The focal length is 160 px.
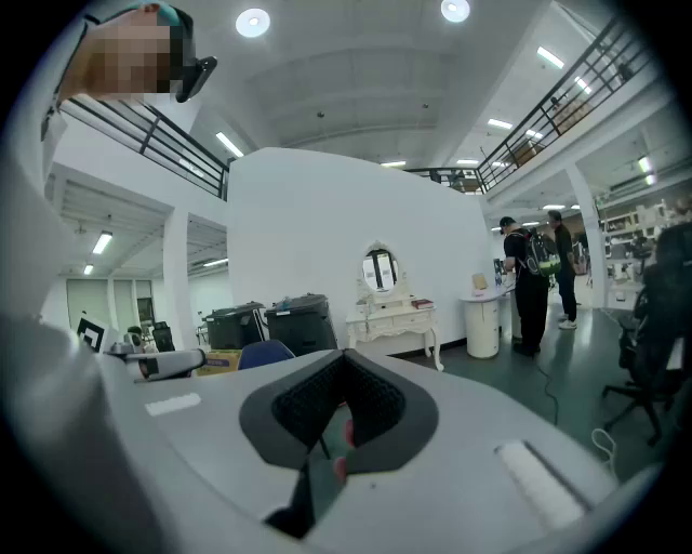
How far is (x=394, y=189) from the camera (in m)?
2.058

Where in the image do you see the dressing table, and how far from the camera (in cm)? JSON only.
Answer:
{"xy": [394, 318], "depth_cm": 163.4}

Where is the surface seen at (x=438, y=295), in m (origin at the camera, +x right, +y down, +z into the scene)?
(1.214, 0.297, 1.962)

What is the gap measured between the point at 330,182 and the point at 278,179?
843 millimetres

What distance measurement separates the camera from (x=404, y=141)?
14.923ft

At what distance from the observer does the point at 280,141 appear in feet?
14.298

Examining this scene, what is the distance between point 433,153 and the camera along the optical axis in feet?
15.750

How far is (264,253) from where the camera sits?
221.3cm

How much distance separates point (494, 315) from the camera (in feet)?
4.590

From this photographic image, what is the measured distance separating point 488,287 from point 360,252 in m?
1.824

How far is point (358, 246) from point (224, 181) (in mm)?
2815

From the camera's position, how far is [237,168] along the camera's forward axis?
92.92 inches

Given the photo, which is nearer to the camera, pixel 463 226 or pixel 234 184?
pixel 463 226

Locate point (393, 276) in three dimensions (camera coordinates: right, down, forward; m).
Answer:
(0.613, 0.042, 2.057)

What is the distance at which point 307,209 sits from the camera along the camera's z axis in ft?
7.086

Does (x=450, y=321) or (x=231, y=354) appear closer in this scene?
(x=231, y=354)

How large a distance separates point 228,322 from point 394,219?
7.600ft
